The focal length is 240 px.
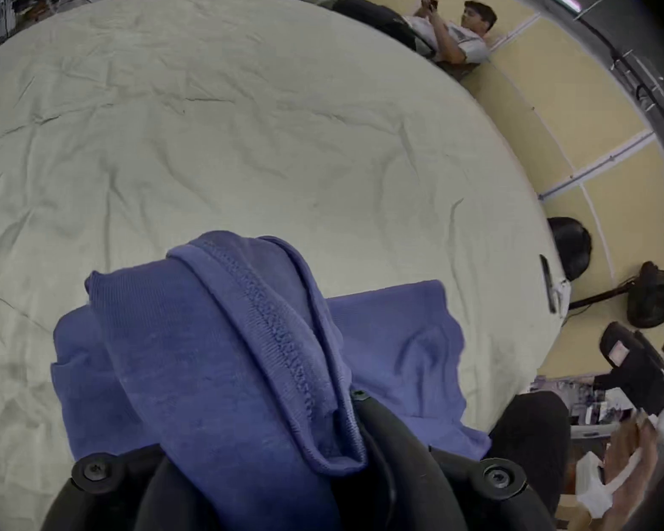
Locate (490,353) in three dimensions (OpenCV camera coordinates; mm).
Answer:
(210, 111, 259)

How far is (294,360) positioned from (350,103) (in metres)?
0.323

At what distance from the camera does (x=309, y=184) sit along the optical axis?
0.198 metres

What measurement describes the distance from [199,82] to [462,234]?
14.26 inches

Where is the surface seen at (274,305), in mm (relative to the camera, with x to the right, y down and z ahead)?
(-19, 13, 77)

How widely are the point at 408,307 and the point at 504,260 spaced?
30.0 centimetres

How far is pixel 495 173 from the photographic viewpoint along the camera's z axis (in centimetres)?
49.7

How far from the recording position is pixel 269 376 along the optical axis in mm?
66

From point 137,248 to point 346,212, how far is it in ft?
0.538

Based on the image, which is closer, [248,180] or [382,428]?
[382,428]

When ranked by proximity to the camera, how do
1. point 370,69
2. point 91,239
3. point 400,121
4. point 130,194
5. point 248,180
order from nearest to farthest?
point 91,239 < point 130,194 < point 248,180 < point 400,121 < point 370,69

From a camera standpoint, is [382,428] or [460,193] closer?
[382,428]

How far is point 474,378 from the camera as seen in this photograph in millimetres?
231

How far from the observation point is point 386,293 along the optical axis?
18.1cm

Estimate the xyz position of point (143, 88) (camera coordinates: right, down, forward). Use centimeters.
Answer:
(-18.1, -18.4, 14.7)

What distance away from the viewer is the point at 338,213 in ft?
0.663

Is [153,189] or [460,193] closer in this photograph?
[153,189]

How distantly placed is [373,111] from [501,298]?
328 mm

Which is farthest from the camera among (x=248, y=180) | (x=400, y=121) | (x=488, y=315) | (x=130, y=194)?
(x=400, y=121)

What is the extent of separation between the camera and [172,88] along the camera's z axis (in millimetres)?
163

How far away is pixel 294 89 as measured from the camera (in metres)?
0.237

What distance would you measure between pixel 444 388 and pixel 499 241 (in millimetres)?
308

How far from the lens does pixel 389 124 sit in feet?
0.991
